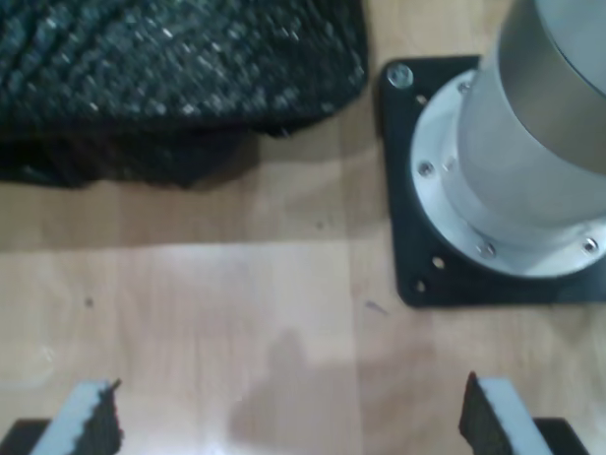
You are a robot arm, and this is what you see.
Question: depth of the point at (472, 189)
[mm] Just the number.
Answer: 289

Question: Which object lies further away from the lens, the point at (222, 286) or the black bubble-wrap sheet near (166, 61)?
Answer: point at (222, 286)

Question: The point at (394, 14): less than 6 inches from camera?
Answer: No

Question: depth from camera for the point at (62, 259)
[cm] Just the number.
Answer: 32.9

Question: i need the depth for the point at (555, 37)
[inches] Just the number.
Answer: 7.2

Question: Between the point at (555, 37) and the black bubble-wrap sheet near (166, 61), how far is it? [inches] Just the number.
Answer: 6.0

